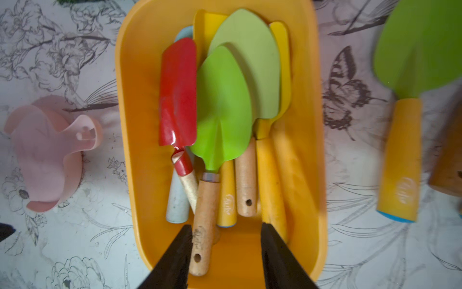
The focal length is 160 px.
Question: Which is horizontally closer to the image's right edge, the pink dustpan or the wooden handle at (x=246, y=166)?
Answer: The wooden handle

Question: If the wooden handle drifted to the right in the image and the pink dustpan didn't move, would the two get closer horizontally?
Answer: No

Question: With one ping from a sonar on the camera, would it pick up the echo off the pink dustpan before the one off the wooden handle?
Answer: No

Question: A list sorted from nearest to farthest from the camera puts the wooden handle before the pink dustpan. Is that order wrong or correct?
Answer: Correct

